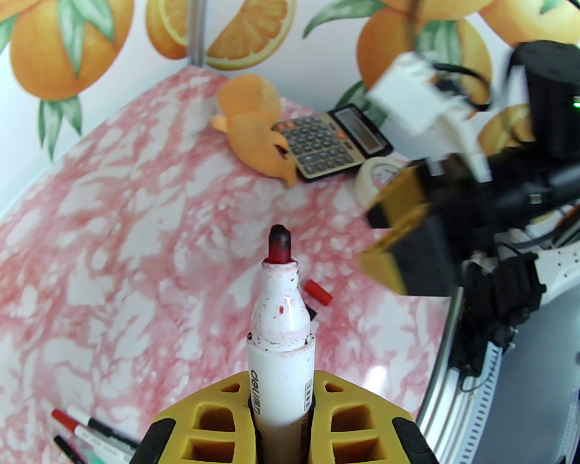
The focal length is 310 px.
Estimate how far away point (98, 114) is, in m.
0.489
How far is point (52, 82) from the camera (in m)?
0.343
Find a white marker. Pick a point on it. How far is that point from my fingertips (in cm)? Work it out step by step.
Where the fingertips would meet: pixel (266, 373), depth ≈ 9.2 cm
White marker: pixel (281, 340), depth ≈ 5.9 cm
Forward = object depth − fingertip depth = 5.9 − 9.2 = -3.3 cm
Right of the fingertips ≈ 0.5 cm
Down from the fingertips ≈ -2.4 cm
Distance = √(forward² + right² + down²) = √((-3.3)² + 0.5² + (-2.4)²) = 4.1 cm
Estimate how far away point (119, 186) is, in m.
0.421
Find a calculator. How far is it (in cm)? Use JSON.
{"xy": [333, 142], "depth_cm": 51.6}
